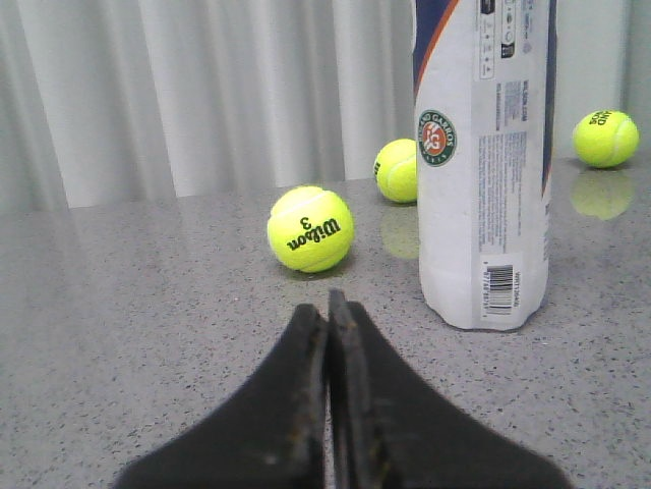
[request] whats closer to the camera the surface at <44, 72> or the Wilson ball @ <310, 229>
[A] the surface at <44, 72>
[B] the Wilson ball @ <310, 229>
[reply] [B]
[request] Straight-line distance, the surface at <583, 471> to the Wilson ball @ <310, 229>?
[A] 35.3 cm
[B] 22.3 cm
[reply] [B]
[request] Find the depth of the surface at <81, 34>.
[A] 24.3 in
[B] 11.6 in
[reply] [A]
